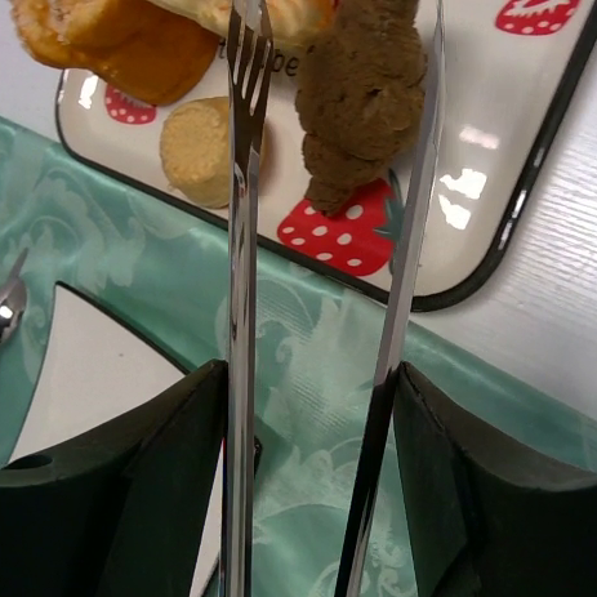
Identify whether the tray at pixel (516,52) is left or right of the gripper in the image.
right
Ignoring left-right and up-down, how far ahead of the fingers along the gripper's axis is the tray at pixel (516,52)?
16.6 cm from the fingertips.
